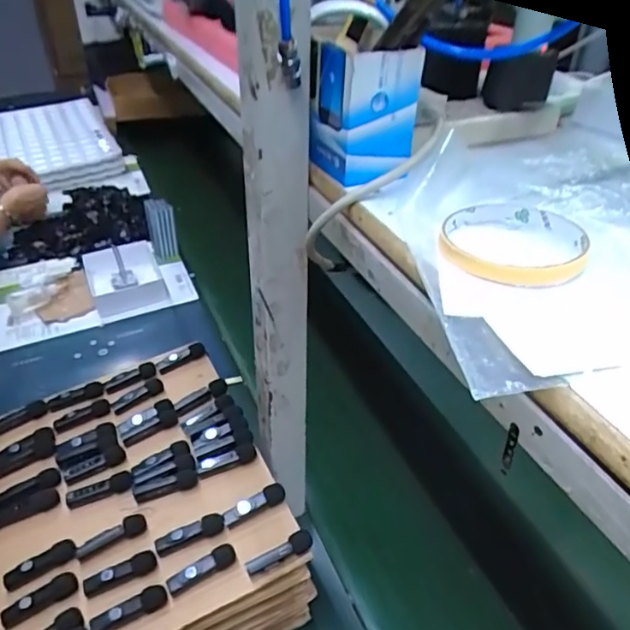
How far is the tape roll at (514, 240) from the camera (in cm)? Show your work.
Opposite edges: (438, 235), (587, 258)
Real span across the view: about 8.6 cm
Apparent span = sqrt((587 - 438)^2 + (258 - 235)^2) = 151 px
Focal length: about 560 px
Distance from the camera = focal length * real span / apparent span = 560 * 8.6 / 151 = 31.9 cm
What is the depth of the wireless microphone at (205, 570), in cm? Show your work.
Opposite edges: (168, 588), (234, 550)
Real span across the view: about 7.0 cm
Apparent span = sqrt((234 - 168)^2 + (588 - 550)^2) = 76 px
Distance from the camera = focal length * real span / apparent span = 560 * 7.0 / 76 = 51.6 cm
